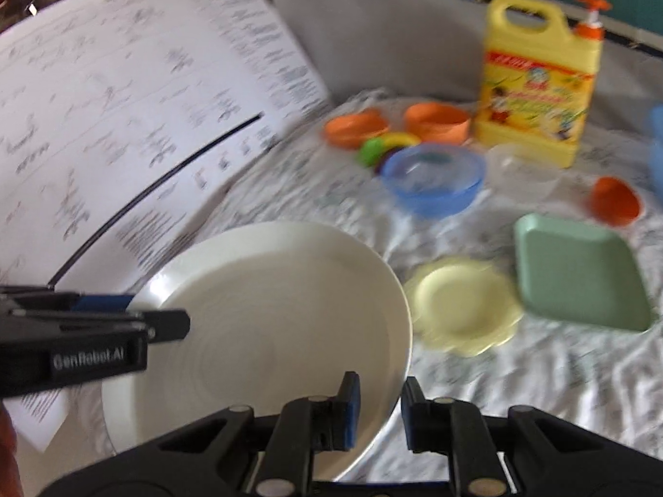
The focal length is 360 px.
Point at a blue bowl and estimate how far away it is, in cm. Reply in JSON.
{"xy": [434, 180], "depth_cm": 39.9}
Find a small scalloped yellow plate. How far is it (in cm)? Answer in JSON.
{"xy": [464, 305], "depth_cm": 29.2}
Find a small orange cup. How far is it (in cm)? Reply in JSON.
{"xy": [432, 117], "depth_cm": 49.3}
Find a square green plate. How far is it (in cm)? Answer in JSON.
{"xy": [577, 272], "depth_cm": 31.4}
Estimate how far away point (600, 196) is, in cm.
36.7
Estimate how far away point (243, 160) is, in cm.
48.7
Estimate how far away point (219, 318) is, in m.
0.187
